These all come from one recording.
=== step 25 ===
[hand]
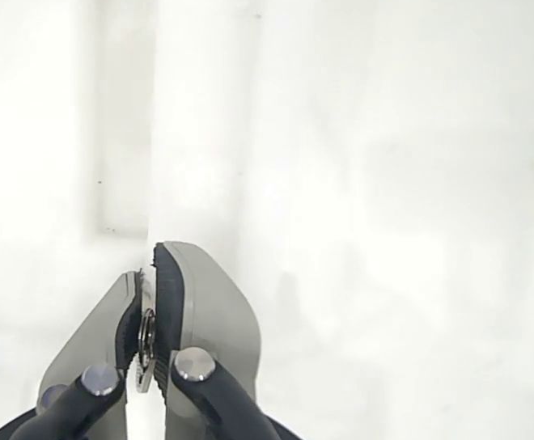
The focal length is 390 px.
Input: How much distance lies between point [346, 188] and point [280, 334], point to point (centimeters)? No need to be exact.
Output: 7
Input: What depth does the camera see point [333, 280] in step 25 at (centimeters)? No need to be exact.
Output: 18
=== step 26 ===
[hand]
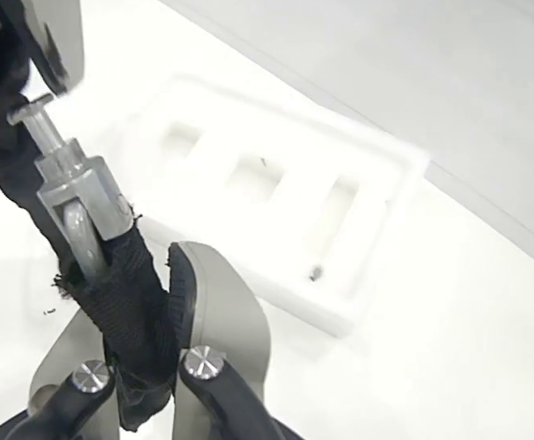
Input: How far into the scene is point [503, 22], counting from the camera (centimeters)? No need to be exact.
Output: 169
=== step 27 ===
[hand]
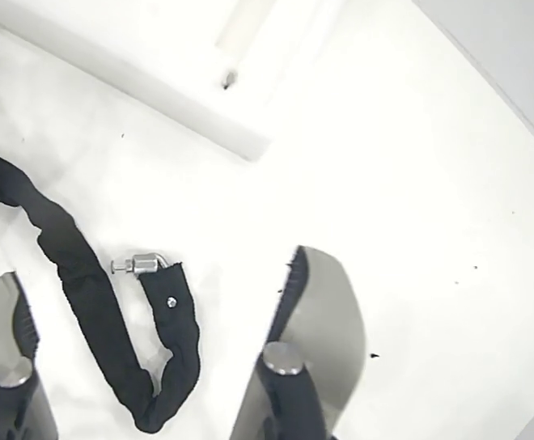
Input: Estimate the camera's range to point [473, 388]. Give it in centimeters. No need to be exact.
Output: 36
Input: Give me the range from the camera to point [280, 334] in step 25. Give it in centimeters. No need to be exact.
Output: 18
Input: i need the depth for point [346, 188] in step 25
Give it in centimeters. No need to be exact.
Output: 17
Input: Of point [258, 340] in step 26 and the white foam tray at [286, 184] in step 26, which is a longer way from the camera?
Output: white foam tray at [286, 184] in step 26
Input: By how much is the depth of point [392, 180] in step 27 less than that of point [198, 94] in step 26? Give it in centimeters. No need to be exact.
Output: 9
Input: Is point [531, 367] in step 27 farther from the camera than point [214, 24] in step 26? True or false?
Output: false
